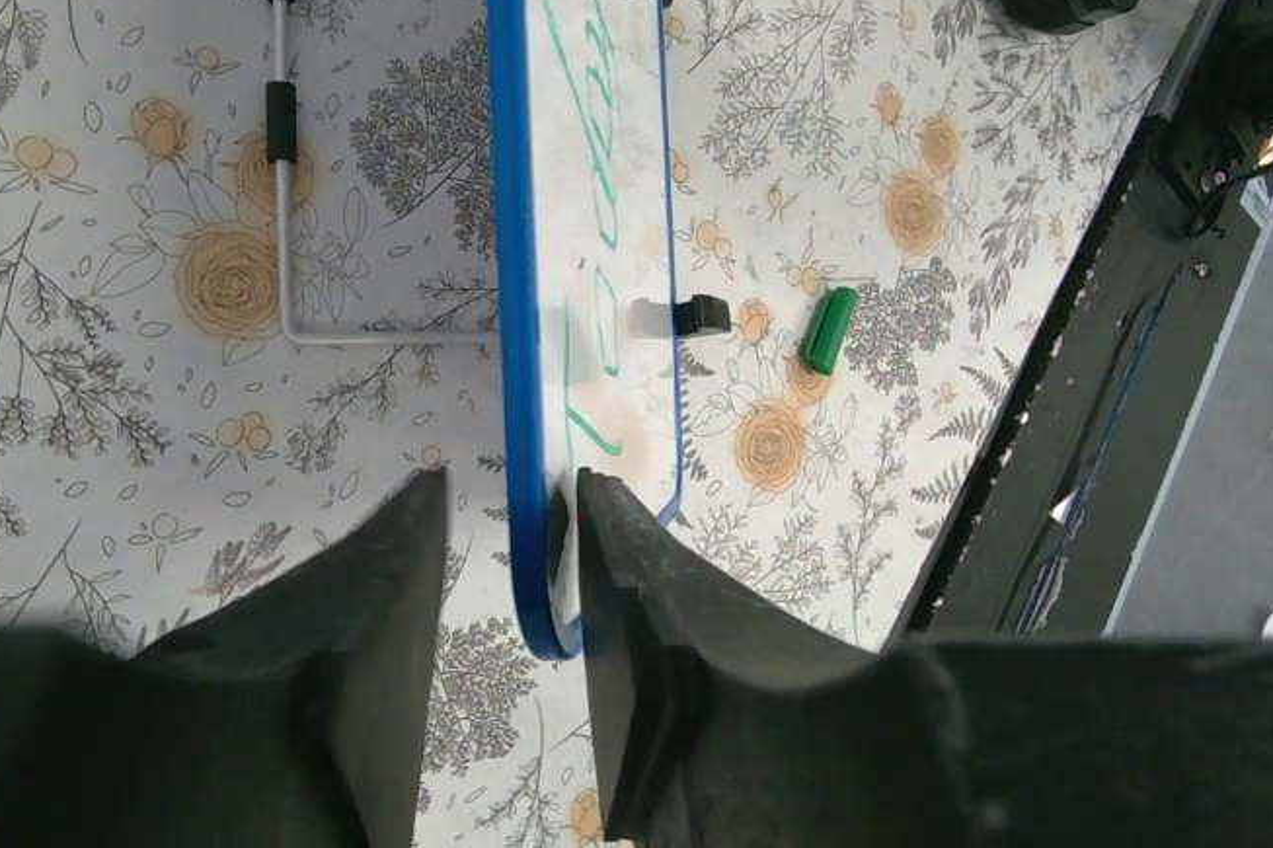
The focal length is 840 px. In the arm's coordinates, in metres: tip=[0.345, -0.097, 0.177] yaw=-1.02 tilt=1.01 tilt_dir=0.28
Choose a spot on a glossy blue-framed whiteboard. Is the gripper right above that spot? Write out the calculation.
Glossy blue-framed whiteboard: at (578, 77)
Spot straight below the gripper: (510, 494)
Gap right in the picture ≈ 0.019 m
Gap up in the picture ≈ 0.084 m
Picture right, in the arm's axes = (cos(yaw), sin(yaw)) = (cos(-1.02), sin(-1.02)) = (0.523, -0.852)
Picture up, in the arm's axes = (-sin(yaw), cos(yaw)) = (0.852, 0.523)
Move = gap right × picture right + gap up × picture up = 0.019 × (0.523, -0.852) + 0.084 × (0.852, 0.523) = (0.082, 0.028) m
Target = tip + move = (0.345, -0.097) + (0.082, 0.028) = (0.427, -0.069) m
Length of the move = √(0.082² + 0.028²) = 0.087 m
Lined up (within 0.02 m)? 0.087 ≥ 0.02, so no
